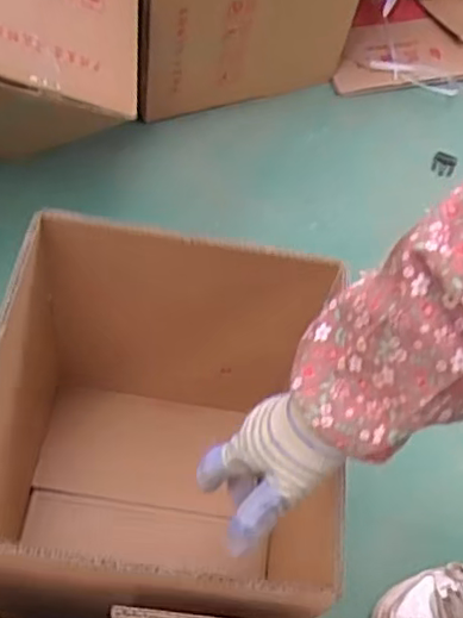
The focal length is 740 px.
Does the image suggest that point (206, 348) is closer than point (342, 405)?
No

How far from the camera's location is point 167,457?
926 mm

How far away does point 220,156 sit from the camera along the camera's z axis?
3.946ft

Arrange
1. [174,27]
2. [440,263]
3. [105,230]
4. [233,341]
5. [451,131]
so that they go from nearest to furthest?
[440,263]
[105,230]
[233,341]
[174,27]
[451,131]

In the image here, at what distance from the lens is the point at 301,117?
50.41 inches

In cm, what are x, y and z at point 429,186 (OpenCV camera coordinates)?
(33.8, -21.0, 125.4)

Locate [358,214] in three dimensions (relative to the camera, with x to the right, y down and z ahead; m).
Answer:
(0.207, -0.153, 1.196)

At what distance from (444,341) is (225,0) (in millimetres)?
812

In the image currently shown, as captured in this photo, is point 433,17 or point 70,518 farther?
point 433,17

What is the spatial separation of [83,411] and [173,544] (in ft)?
0.658

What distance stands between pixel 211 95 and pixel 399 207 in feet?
1.194

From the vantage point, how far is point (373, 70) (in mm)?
1329

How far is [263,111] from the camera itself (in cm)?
126.4

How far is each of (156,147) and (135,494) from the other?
1.779 ft

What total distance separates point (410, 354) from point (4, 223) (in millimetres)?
813

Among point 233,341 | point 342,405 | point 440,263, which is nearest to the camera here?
point 440,263

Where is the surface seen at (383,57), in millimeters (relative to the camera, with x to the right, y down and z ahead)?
(281, -463, 1345)

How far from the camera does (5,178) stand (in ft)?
3.479

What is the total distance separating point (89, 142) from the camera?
109.8 cm

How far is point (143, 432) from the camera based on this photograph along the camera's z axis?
0.939 m

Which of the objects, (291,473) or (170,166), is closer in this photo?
(291,473)

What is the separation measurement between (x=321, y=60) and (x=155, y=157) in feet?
1.192

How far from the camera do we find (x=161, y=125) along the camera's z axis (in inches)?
46.12
